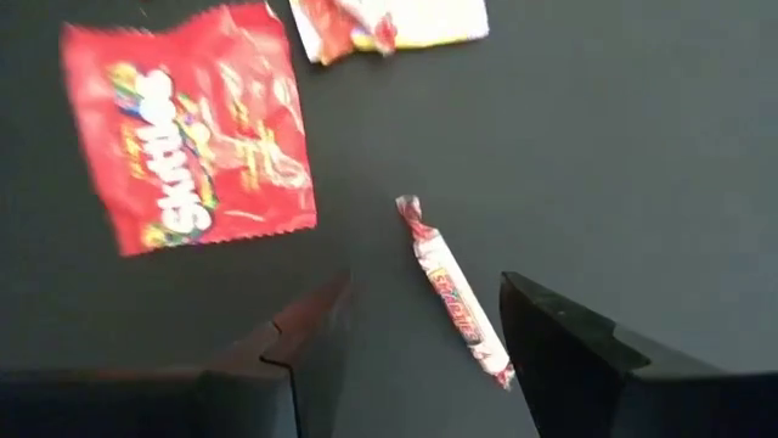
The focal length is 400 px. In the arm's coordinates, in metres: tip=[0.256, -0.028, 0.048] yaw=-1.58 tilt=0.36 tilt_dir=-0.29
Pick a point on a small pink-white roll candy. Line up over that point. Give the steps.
Small pink-white roll candy: at (456, 288)
Going straight down, the gripper lands at: (405, 264)
Offset right in the image ~ 0.018 m
Offset up in the image ~ -0.008 m
Image right, in the arm's axes = (cos(yaw), sin(yaw)) = (cos(-1.58), sin(-1.58)) = (-0.009, -1.000)
Image up, in the arm's axes = (-sin(yaw), cos(yaw)) = (1.000, -0.009)
Move = offset right * image right + offset up * image up = 0.018 * (-0.009, -1.000) + (-0.008) * (1.000, -0.009) = (-0.008, -0.018) m
New position = tip + move = (0.256, -0.028) + (-0.008, -0.018) = (0.248, -0.046) m
Distance to move = sqrt((-0.008)**2 + (-0.018)**2) = 0.01970 m
Lined up to begin with (within 0.02 m)? 0.01970 < 0.02, so yes
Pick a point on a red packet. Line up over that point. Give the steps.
Red packet: at (189, 122)
Going straight down, the gripper lands at: (405, 264)
Offset right in the image ~ -0.080 m
Offset up in the image ~ 0.053 m
Image right, in the arm's axes = (cos(yaw), sin(yaw)) = (cos(-1.58), sin(-1.58)) = (-0.009, -1.000)
Image up, in the arm's axes = (-sin(yaw), cos(yaw)) = (1.000, -0.009)
Move = offset right * image right + offset up * image up = -0.080 * (-0.009, -1.000) + 0.053 * (1.000, -0.009) = (0.054, 0.080) m
New position = tip + move = (0.256, -0.028) + (0.054, 0.080) = (0.310, 0.052) m
Distance to move = sqrt(0.054**2 + 0.080**2) = 0.097 m
Lined up to begin with (within 0.02 m)? 0.097 >= 0.02, so no
